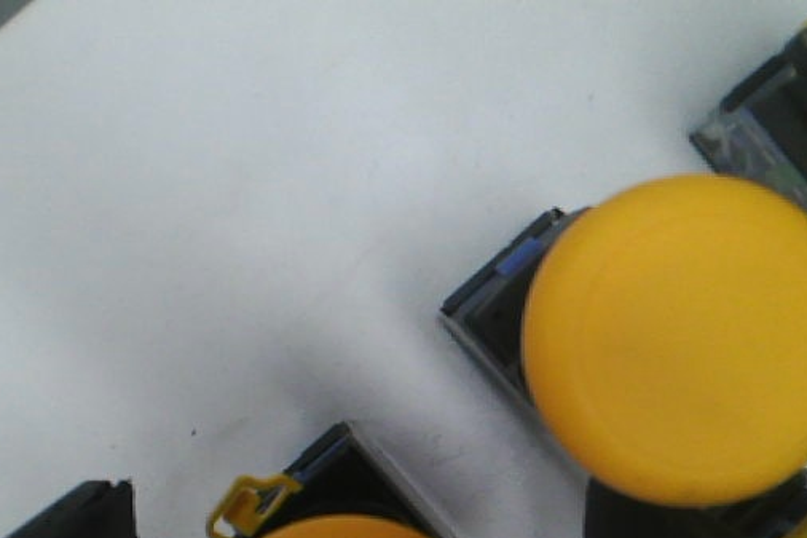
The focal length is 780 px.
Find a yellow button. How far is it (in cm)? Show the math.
Pixel: (692, 318)
Edge pixels: (692, 176), (692, 505)
Apparent size = 505 - 176 = 329 px
Physical size ≈ 3.8 cm
Distance = focal length × physical size / apparent size = 780 × 3.8 / 329 = 9.0 cm
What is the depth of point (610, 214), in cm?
9.0
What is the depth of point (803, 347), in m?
0.09
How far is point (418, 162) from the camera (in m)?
0.16
